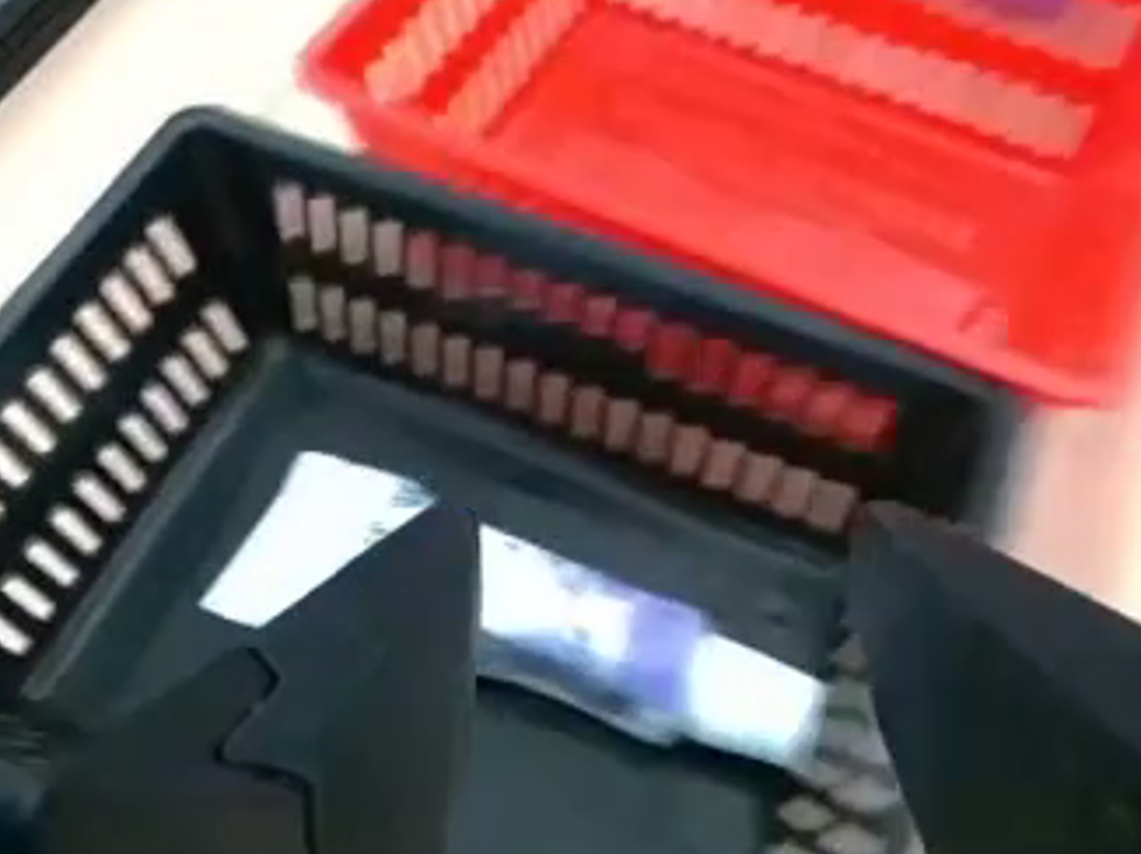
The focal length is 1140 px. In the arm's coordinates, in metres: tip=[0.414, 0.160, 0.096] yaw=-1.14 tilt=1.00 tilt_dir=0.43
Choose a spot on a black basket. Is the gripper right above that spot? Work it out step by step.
Black basket: pixel (106, 460)
Going straight down, the gripper lands at: (641, 829)
Gap right in the image ~ -0.094 m
Gap up in the image ~ 0.057 m
Image right, in the arm's axes = (cos(yaw), sin(yaw)) = (cos(-1.14), sin(-1.14)) = (0.418, -0.909)
Image up, in the arm's axes = (-sin(yaw), cos(yaw)) = (0.909, 0.418)
Move = gap right * image right + gap up * image up = -0.094 * (0.418, -0.909) + 0.057 * (0.909, 0.418) = (0.013, 0.109) m
New position = tip + move = (0.414, 0.160) + (0.013, 0.109) = (0.427, 0.269) m
Length of the move = sqrt(0.013**2 + 0.109**2) = 0.110 m
Lined up (within 0.02 m)? 0.110 >= 0.02, so no
